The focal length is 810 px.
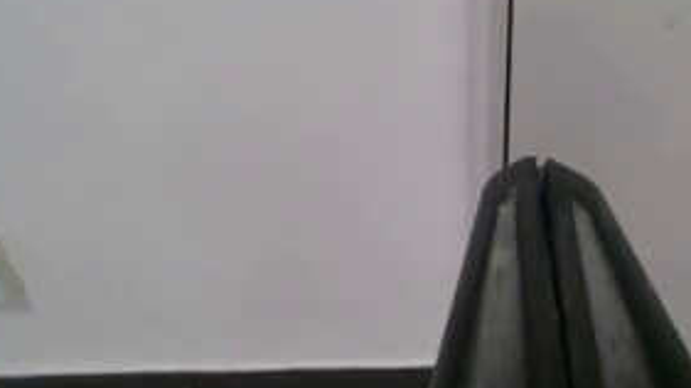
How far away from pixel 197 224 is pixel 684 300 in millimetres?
558

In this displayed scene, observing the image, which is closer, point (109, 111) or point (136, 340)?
point (109, 111)

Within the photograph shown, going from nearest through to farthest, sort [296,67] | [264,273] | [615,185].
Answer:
[615,185] → [296,67] → [264,273]

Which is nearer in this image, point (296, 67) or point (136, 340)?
point (296, 67)

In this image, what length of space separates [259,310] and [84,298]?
20.7 cm

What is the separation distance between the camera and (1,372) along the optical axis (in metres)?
1.130

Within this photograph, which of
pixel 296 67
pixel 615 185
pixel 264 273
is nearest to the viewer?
pixel 615 185

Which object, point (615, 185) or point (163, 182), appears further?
point (163, 182)

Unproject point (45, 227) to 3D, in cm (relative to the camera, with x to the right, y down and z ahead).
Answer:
(-33.0, 3.8, 95.5)

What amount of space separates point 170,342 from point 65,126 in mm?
337

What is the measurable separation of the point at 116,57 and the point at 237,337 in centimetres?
40.9

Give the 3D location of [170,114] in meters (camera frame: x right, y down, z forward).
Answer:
(-0.171, -0.079, 0.842)

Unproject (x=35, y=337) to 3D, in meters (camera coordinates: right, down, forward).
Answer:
(-0.387, 0.184, 1.080)

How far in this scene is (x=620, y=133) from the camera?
0.465 m

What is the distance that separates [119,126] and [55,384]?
0.444 metres

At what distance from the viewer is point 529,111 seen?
1.505 feet

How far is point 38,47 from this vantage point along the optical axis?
810 millimetres

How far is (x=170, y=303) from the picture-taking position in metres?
1.024

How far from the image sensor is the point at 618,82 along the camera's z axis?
1.451 feet

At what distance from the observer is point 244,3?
29.85 inches

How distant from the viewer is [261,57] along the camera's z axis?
0.791m

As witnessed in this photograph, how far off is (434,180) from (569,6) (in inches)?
18.18

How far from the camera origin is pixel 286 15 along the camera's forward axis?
76.3 cm
